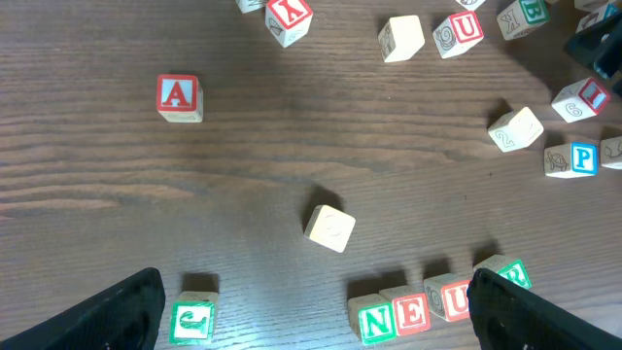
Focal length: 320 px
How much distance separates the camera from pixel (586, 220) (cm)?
33.7 centimeters.

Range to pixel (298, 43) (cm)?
30.1 centimeters.

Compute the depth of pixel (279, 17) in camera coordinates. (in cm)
26.8 centimeters.

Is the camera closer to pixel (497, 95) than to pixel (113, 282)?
No.

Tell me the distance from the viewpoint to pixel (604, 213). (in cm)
34.2 centimeters.

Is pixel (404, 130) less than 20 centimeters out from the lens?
No.

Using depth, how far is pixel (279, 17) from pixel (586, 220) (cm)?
37.9 centimeters.

